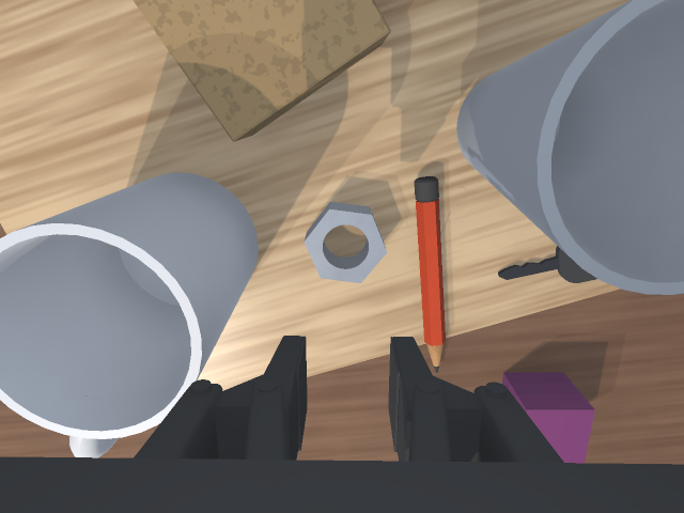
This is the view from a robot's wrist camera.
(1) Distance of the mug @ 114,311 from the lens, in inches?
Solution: 7.8 in
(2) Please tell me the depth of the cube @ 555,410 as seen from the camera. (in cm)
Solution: 21.4 cm
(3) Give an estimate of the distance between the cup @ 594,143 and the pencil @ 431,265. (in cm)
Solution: 8.2 cm
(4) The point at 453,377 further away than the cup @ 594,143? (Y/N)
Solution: Y
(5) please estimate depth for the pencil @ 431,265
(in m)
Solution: 0.214 m
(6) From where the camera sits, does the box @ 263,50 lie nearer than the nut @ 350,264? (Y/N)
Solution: Y
